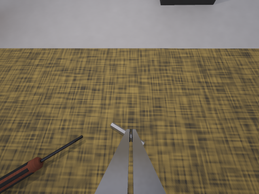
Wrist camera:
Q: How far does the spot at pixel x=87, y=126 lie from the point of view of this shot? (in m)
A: 0.157 m
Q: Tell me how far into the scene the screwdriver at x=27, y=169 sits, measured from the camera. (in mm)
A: 123 mm
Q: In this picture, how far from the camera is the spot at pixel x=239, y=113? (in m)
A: 0.161 m
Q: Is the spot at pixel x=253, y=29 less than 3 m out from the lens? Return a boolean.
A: true
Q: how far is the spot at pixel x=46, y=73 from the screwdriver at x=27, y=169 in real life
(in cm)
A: 14.8 cm
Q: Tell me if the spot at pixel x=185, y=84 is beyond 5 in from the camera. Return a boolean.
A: true
